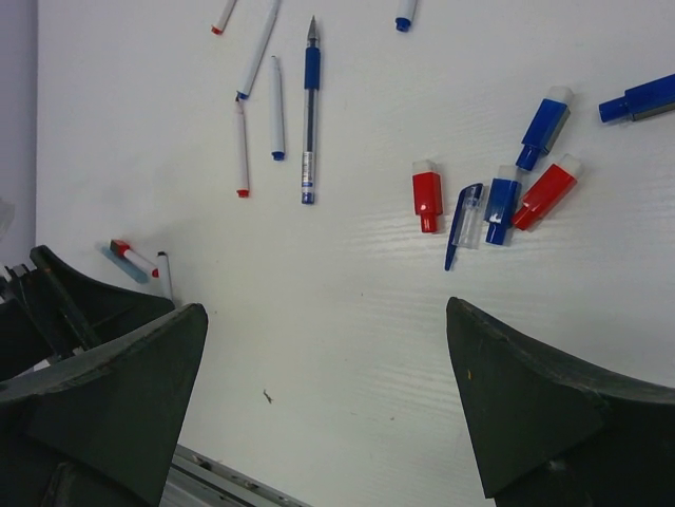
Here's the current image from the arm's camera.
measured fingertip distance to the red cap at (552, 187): 127 mm.
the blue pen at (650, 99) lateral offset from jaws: 137 mm right.
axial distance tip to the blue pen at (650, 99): 80 mm.
